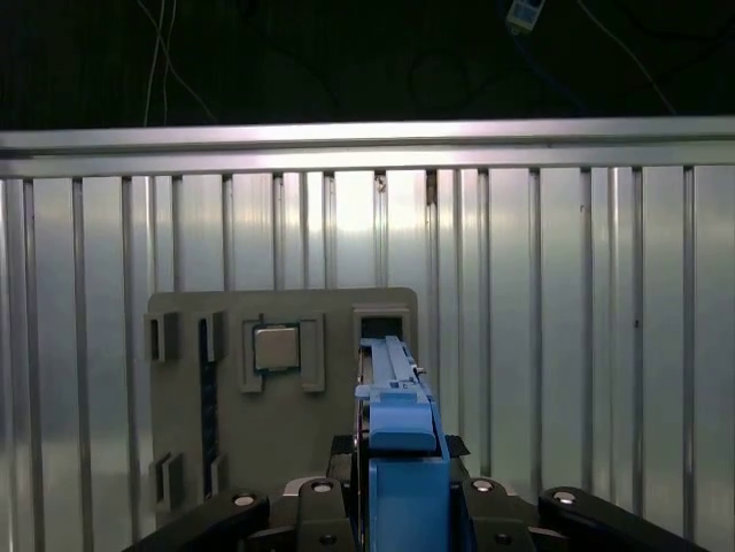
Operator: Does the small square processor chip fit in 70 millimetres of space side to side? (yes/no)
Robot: yes
